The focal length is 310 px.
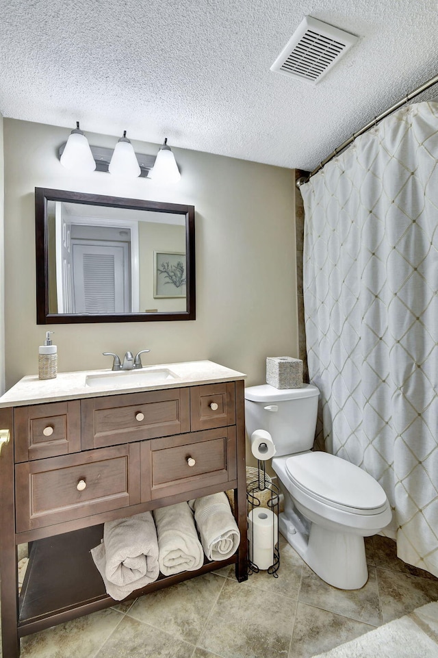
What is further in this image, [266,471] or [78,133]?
[266,471]

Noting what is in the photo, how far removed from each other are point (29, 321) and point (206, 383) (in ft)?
3.19

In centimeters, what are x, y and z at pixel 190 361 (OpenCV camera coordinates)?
(-17, 20, 192)

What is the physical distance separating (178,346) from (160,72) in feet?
4.33

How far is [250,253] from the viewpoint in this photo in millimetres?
2086

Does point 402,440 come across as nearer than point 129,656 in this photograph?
No

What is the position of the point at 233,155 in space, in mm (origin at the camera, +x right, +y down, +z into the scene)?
(94, -1108, 1985)

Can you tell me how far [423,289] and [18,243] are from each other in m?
1.95

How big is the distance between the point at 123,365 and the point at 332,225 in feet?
4.86

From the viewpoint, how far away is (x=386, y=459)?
61.4 inches

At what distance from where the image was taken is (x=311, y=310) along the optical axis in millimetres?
2133

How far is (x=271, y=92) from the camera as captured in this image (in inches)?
56.1

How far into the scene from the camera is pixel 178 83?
1.37 m

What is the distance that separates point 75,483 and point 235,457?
2.24 feet

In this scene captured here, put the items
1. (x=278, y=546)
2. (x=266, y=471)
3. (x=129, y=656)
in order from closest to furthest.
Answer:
(x=129, y=656) < (x=278, y=546) < (x=266, y=471)

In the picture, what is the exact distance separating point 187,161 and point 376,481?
2047 mm

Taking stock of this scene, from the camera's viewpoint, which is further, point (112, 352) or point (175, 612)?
point (112, 352)

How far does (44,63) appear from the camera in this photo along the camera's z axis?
1238 millimetres

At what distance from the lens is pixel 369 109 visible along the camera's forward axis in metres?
1.58

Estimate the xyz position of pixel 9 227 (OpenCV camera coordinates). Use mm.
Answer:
(-1048, -508, 1562)

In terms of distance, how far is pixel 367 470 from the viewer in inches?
65.0

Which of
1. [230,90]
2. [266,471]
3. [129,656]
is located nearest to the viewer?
[129,656]

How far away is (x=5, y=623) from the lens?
1122mm
